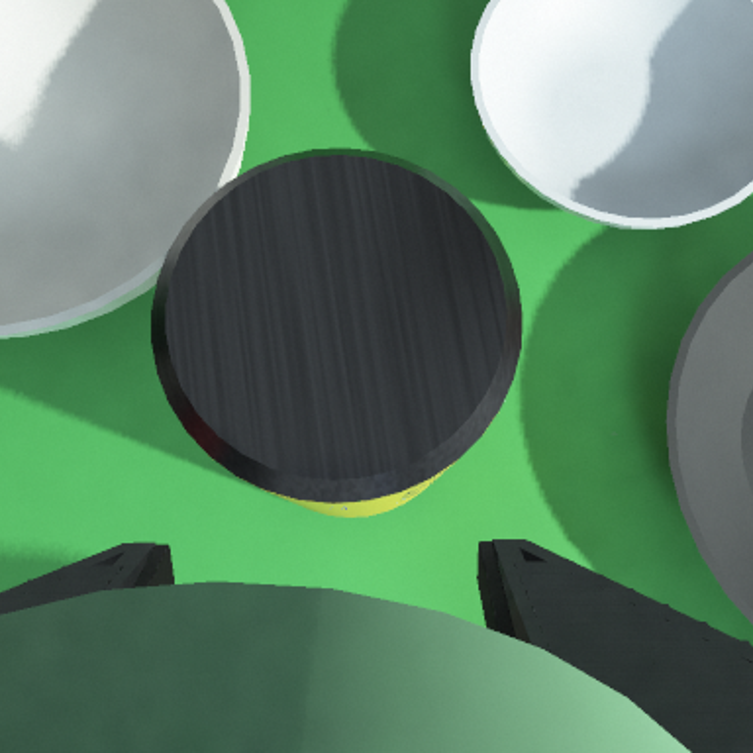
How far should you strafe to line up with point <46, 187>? 115 millimeters to the left.
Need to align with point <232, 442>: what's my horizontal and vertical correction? 19 millimeters to the left, then 6 millimeters up.
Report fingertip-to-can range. 47 millimeters.
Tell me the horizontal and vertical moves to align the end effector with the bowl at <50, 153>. 115 millimeters to the left, then 49 millimeters up.
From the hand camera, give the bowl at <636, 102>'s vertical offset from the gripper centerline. 67 millimeters up.
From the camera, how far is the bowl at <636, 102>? 267 millimeters.
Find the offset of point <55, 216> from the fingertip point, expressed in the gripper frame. 110 millimeters to the left, then 28 millimeters up, then 167 millimeters forward.
